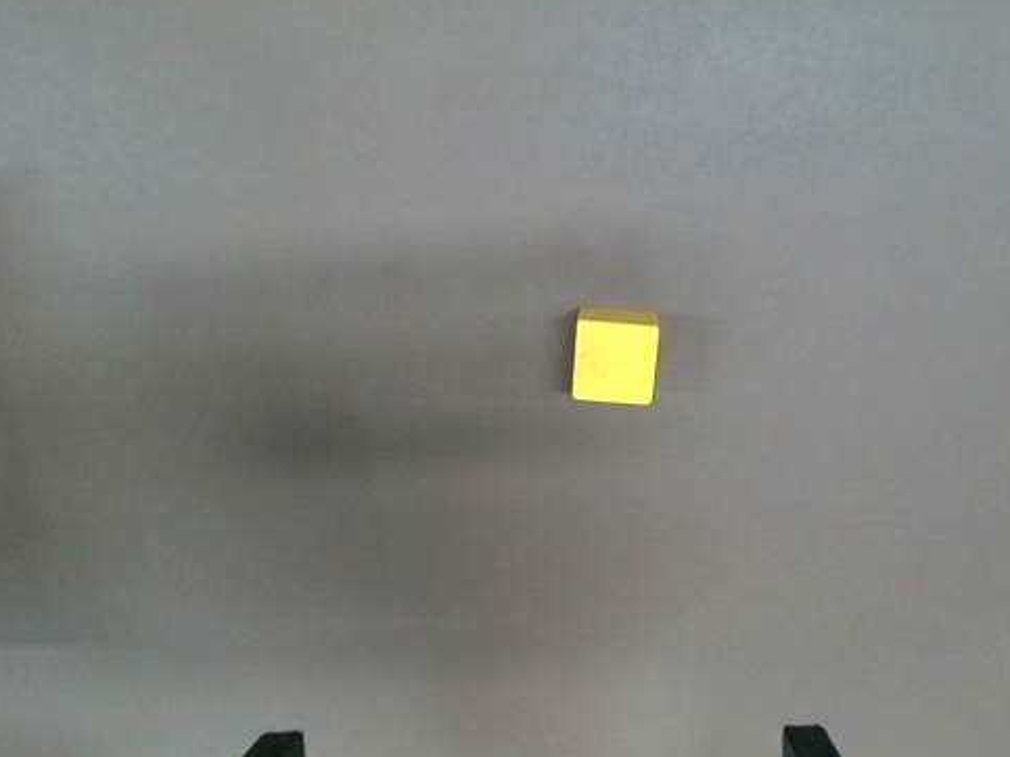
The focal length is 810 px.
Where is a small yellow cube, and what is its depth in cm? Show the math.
Position in the image: (615, 339)
Opposite edges: (576, 352), (655, 359)
Span in the image = √((655 - 576)² + (359 - 352)²) = 79 px
Real span ≈ 4.7 cm
Depth = focal length · real span / span in the image = 810 · 4.7 / 79 = 48.2 cm
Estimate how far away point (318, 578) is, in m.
0.598
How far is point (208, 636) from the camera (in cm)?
61.8
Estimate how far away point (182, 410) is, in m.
0.555
